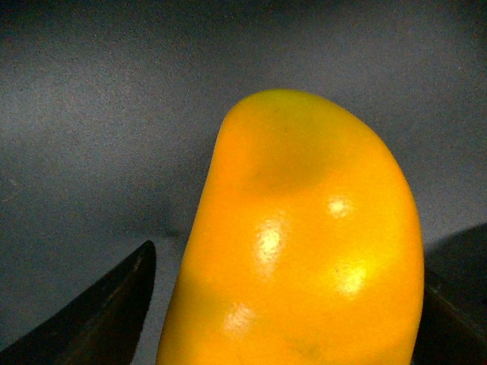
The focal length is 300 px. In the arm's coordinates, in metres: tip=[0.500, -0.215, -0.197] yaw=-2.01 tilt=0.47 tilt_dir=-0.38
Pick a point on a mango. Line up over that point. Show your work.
Mango: pixel (304, 243)
Going straight down, the gripper lands at: (267, 254)
Gap right in the image ~ 0.005 m
Gap up in the image ~ 0.012 m
Image right, in the arm's axes = (cos(yaw), sin(yaw)) = (cos(-2.01), sin(-2.01)) = (-0.425, -0.905)
Image up, in the arm's axes = (-sin(yaw), cos(yaw)) = (0.905, -0.425)
Move = gap right * image right + gap up * image up = 0.005 * (-0.425, -0.905) + 0.012 * (0.905, -0.425) = (0.009, -0.010) m
New position = tip + move = (0.500, -0.215) + (0.009, -0.010) = (0.509, -0.225) m
Distance to move = sqrt(0.009**2 + (-0.010)**2) = 0.013 m
Already lined up (within 0.02 m)? 0.013 < 0.02, so yes
